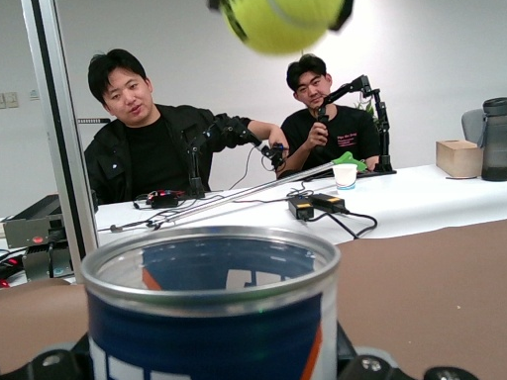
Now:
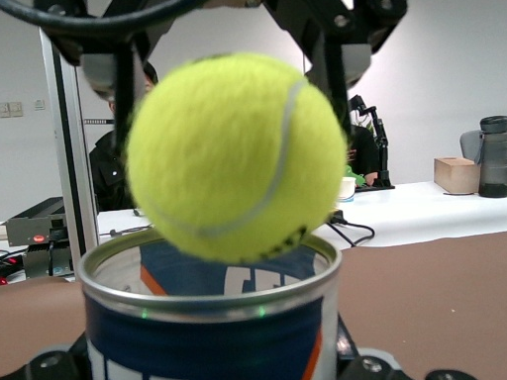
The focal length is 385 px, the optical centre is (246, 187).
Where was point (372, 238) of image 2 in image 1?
[375, 229]
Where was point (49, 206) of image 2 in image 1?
[46, 205]
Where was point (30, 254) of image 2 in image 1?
[29, 256]
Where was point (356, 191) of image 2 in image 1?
[358, 177]
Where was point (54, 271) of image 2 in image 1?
[55, 272]
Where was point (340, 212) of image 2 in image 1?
[341, 201]
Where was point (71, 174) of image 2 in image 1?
[67, 176]
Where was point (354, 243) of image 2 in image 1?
[356, 235]
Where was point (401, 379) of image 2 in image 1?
on the gripper
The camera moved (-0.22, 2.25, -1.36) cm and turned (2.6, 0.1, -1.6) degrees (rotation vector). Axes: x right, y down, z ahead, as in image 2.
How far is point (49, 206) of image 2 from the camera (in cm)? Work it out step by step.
Match in image 1: (46, 205)
Lens distortion: small
Without the rotation = (46, 205) rotated by (-2.6, -0.1, 1.6) degrees = (44, 217)
Disparity in y = 217 − 206 = 11 px
Pixels from centre = 217 − 187 = 30 px
Depth = (focal length × move down − pixels from centre × move ahead) / disparity = (385 × 2.25 − 30 × (-1.36)) / 11 = (866.25 − (-40.8)) / 11 = 907.05 / 11 = 82.5 cm
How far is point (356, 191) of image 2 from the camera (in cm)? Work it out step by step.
Match in image 1: (358, 177)
Lens distortion: small
Without the rotation = (358, 177) rotated by (-2.6, -0.1, 1.6) degrees = (357, 198)
Disparity in y = 198 − 191 = 7 px, too small to triangulate
Depth ≈ 132.7 cm
